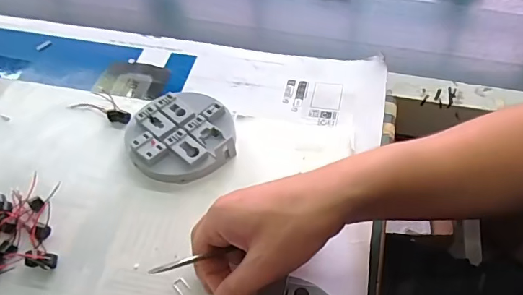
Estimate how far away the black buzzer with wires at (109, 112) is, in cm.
45.2
